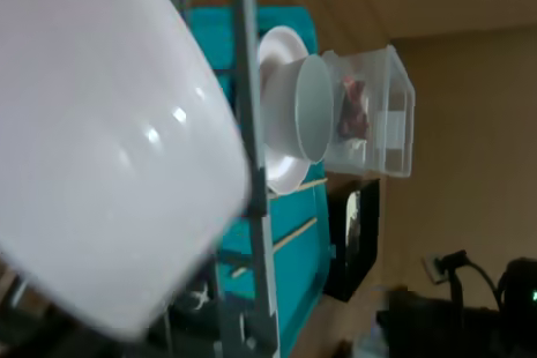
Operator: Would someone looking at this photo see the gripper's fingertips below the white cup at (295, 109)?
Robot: Yes.
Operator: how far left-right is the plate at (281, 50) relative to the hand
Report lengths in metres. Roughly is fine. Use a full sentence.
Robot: The side offset from the fingertips to the plate at (281, 50) works out to 0.02 m right.
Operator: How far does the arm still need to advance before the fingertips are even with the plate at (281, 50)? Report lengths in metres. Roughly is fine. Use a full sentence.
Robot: For the fingertips to be even with the plate at (281, 50), the arm must advance 0.36 m.
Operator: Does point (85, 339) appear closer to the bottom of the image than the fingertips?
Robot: Yes.
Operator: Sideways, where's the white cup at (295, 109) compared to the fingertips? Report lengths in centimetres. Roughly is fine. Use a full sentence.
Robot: To line the gripper up with the white cup at (295, 109), it needs to move 3 cm right.
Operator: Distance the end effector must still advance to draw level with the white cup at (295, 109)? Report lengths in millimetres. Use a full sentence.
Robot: For the fingertips to be even with the white cup at (295, 109), the arm must advance 285 mm.
